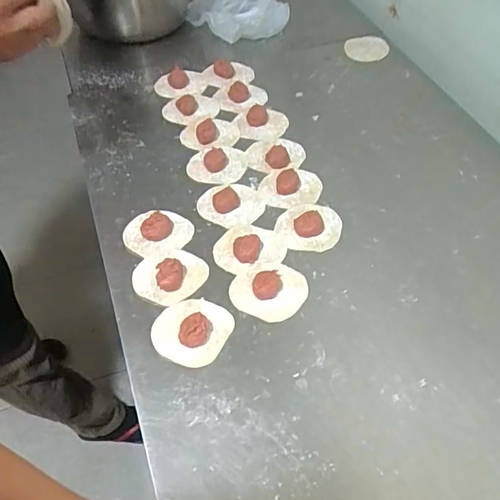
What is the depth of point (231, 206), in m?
0.637
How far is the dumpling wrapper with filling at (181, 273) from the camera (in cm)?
56.7
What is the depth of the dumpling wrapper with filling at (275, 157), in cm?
70.1
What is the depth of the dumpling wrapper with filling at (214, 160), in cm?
69.0
